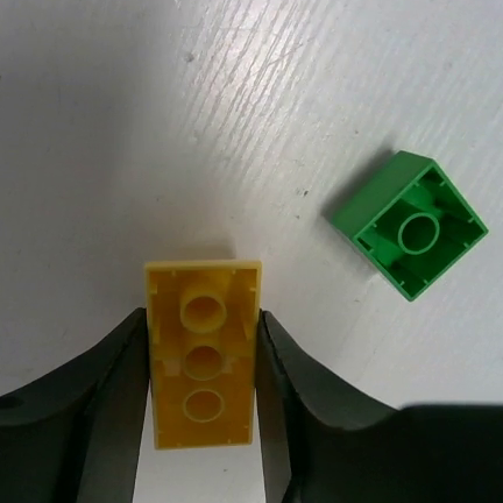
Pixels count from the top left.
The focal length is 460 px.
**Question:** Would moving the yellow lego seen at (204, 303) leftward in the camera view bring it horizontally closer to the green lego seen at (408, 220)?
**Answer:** no

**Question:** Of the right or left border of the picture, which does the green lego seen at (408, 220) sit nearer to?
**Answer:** right

